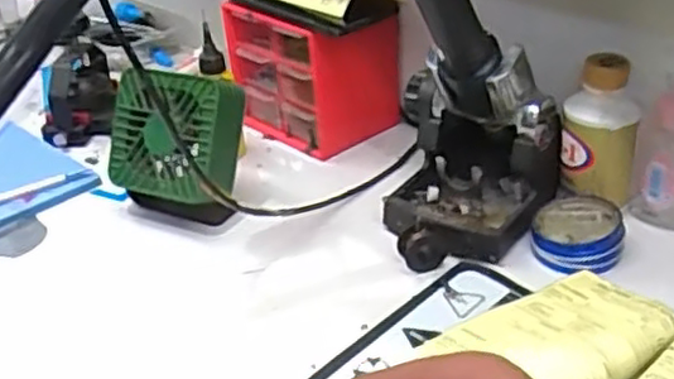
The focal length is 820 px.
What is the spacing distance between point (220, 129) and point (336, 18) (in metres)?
0.12

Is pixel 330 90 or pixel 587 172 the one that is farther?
pixel 330 90

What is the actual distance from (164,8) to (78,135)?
0.871ft

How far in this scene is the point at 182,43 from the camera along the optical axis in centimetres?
94.6

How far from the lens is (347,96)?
70.8 cm

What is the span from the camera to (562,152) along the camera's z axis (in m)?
0.59

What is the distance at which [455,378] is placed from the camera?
130 mm

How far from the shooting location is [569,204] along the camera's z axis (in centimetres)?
58.6

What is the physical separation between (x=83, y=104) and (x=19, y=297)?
0.21m

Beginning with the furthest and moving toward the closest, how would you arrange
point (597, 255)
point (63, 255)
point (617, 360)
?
point (63, 255), point (597, 255), point (617, 360)

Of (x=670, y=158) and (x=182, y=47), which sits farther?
(x=182, y=47)

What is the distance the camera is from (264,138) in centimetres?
75.4

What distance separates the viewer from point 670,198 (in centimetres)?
58.2

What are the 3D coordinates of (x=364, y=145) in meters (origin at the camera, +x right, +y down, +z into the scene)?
(0.024, -0.039, 0.738)

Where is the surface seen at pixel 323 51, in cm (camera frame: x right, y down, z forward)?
(-1.1, -11.3, 67.6)

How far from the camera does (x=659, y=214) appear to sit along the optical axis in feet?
1.94

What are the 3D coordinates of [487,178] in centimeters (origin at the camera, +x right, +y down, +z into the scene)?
(11.6, -0.8, 63.2)

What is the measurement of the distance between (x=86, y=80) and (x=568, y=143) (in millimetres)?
444

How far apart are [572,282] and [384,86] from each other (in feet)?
0.86

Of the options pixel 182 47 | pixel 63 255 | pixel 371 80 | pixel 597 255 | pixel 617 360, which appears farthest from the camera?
pixel 182 47

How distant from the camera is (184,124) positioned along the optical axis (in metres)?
0.61

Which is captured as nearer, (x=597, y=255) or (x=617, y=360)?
(x=617, y=360)

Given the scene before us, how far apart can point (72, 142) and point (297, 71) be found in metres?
0.23
